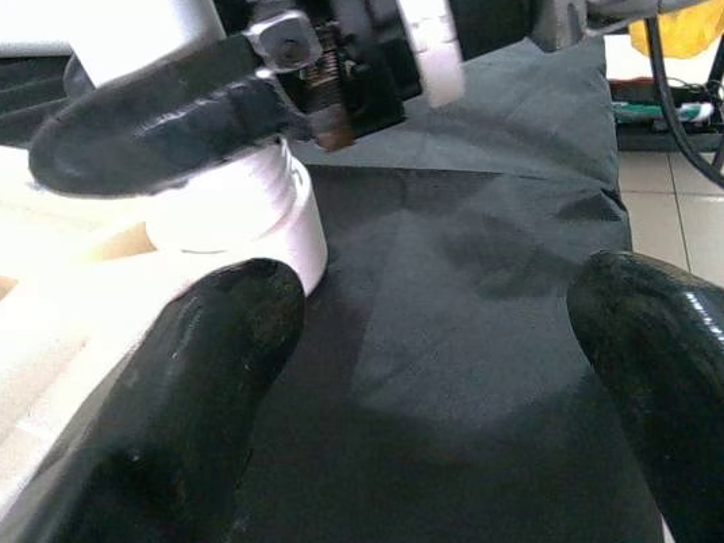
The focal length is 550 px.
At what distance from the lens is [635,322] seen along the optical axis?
7.6 cm

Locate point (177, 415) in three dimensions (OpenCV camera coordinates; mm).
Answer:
(-21, 16, 63)

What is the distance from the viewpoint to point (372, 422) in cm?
17.5

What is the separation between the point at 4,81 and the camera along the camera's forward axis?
0.387 metres

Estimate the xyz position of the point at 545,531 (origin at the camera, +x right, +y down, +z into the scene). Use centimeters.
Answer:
(4.8, 6.8, 14.3)

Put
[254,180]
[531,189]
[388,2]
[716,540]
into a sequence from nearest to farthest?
[716,540] → [388,2] → [254,180] → [531,189]

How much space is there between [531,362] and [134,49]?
0.472 ft

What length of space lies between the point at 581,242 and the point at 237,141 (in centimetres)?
14.2

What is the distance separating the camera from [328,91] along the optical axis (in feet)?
0.414

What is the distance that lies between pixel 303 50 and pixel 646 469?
10.2 centimetres

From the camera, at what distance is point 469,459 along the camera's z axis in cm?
16.0

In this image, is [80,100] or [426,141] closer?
[80,100]

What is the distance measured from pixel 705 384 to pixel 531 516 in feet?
0.326

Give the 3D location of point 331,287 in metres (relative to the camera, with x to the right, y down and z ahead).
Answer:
(-0.012, 0.006, 0.217)

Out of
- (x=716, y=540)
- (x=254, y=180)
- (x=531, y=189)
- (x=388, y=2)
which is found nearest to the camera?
(x=716, y=540)

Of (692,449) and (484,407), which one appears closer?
(692,449)

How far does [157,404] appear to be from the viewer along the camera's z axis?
6.3 cm

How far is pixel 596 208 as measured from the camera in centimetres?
22.4

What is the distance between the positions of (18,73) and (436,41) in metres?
0.379

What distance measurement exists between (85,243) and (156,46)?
8.5 cm

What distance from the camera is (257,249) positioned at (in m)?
0.184

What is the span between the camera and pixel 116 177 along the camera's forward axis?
13.8cm

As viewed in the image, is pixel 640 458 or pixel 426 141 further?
pixel 426 141
